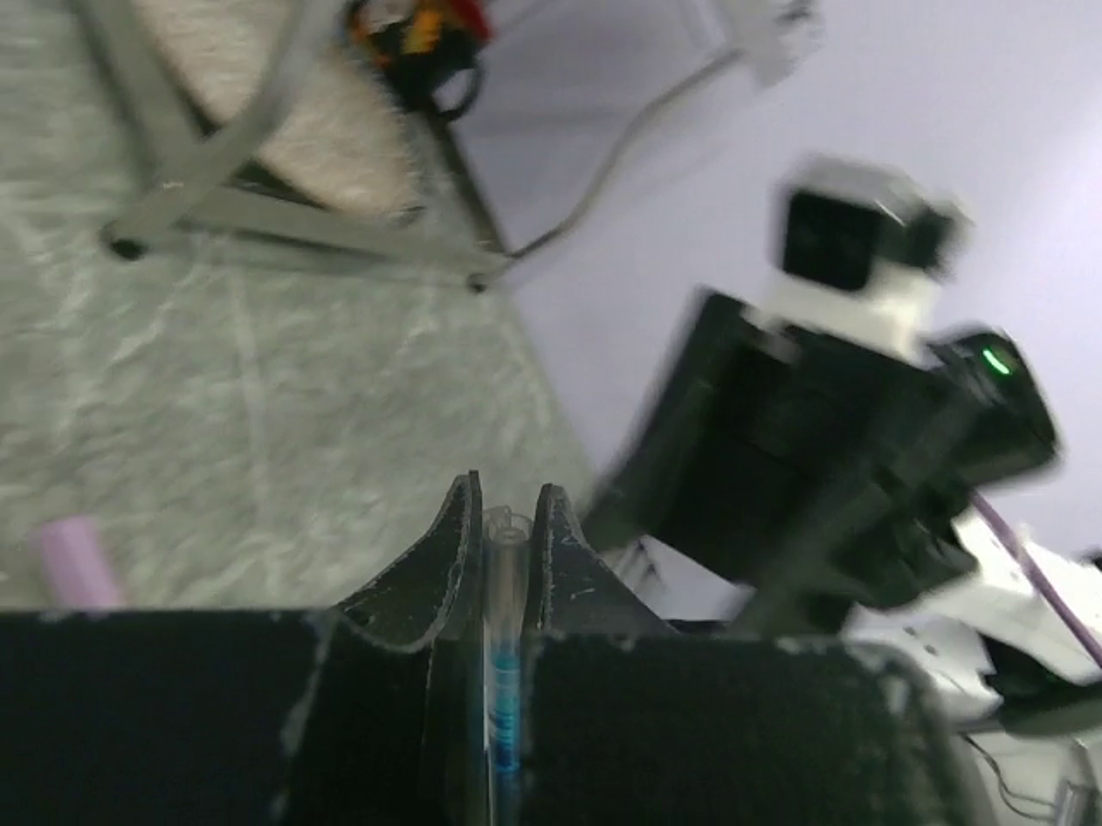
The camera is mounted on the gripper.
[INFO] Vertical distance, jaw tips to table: 26.9 centimetres
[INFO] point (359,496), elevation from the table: 0.0 centimetres
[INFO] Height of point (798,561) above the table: 30.4 centimetres
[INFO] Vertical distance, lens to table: 34.6 centimetres
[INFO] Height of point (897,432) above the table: 34.2 centimetres
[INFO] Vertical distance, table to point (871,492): 32.9 centimetres
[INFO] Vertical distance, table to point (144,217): 3.0 centimetres
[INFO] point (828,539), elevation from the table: 31.3 centimetres
